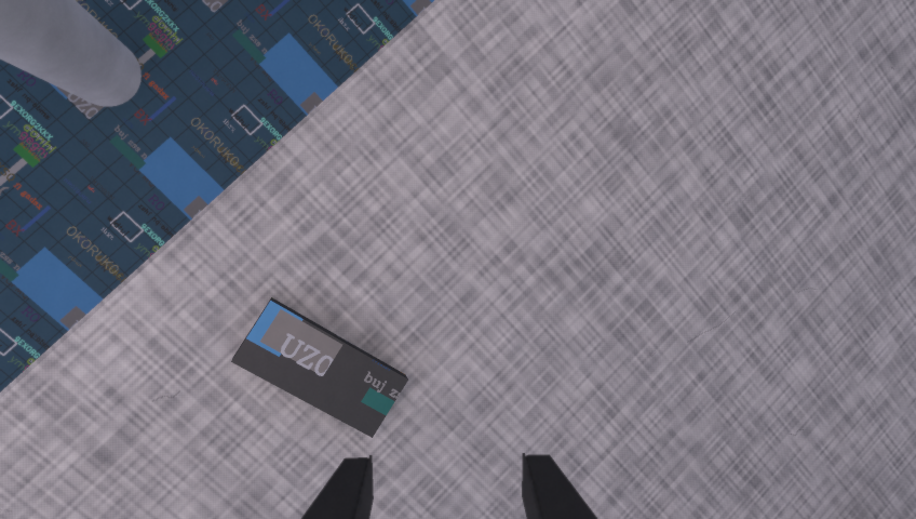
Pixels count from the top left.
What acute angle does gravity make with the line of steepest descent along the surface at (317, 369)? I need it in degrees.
90°.
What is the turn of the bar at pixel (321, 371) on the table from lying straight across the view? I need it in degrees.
33°.
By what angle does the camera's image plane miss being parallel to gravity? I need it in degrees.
75°.
